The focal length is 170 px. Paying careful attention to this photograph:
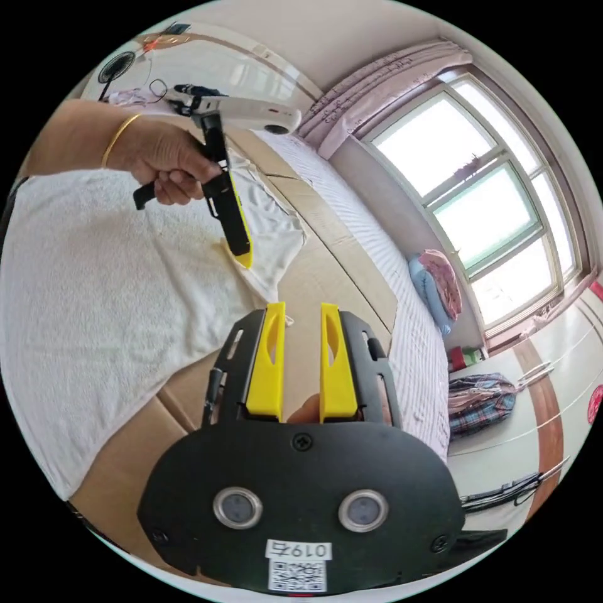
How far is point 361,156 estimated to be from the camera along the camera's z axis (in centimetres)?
170.8

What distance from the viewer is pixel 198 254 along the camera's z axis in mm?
284

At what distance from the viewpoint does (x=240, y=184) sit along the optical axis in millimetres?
461

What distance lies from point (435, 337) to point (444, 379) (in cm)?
39.6

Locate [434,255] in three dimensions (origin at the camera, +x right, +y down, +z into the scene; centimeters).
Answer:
(131.9, -53.7, 141.4)

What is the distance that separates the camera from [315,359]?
0.357m

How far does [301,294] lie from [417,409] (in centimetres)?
71.5

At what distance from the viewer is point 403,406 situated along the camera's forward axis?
0.531 metres

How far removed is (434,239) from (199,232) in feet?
8.210

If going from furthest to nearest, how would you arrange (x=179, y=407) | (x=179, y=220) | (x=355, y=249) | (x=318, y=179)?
1. (x=318, y=179)
2. (x=355, y=249)
3. (x=179, y=220)
4. (x=179, y=407)

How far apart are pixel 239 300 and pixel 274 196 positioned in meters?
0.471

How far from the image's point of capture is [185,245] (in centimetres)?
27.3

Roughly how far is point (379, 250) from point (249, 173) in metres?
1.036

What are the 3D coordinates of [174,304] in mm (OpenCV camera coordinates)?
(-193, -8, 225)

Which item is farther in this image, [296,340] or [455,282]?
[455,282]

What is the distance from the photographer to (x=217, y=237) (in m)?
0.328

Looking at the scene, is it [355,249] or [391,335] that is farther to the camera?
[355,249]

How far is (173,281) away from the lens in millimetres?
237

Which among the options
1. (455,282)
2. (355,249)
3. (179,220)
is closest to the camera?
(179,220)

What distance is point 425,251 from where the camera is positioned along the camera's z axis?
1.537 m

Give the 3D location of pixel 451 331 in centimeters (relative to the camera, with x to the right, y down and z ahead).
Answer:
(216.7, 31.7, 198.1)

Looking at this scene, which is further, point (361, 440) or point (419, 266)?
point (419, 266)

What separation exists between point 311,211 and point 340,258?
0.820 ft
